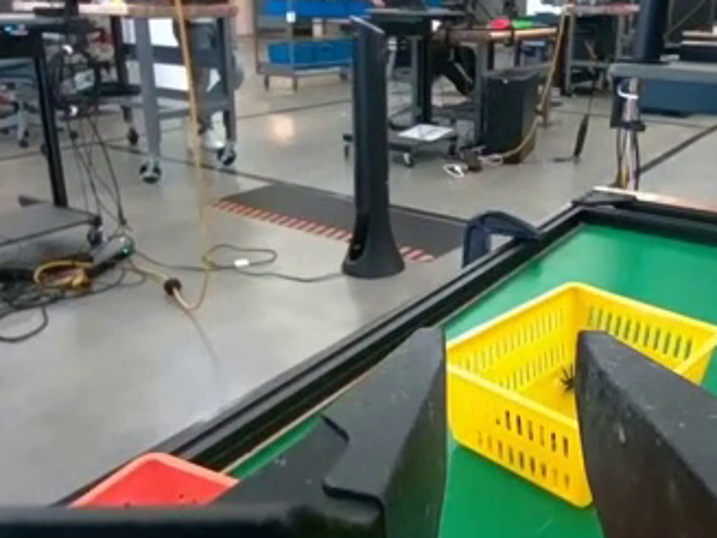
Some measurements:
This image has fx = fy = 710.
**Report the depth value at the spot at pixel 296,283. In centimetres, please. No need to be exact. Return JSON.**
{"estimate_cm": 283}

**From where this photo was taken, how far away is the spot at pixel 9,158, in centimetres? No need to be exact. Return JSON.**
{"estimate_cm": 429}

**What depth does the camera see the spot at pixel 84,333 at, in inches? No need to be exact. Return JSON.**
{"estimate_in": 99}

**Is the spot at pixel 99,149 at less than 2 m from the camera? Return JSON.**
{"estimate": false}

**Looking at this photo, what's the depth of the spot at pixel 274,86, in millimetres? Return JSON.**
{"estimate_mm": 6256}

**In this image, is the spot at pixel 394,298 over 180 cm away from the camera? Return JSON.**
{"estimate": true}

